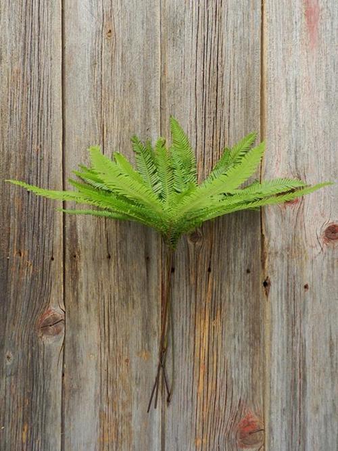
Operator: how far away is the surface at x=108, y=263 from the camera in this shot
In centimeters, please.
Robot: 104.2cm
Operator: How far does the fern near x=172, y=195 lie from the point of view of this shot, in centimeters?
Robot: 88.8cm
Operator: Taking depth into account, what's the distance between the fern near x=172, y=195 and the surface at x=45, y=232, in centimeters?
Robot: 27.3cm
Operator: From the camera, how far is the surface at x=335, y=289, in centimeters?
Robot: 103.5cm
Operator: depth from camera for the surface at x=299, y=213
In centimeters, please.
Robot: 103.9cm
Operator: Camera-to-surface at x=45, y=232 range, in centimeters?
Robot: 105.0cm
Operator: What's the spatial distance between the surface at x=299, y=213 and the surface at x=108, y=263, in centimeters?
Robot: 33.0cm
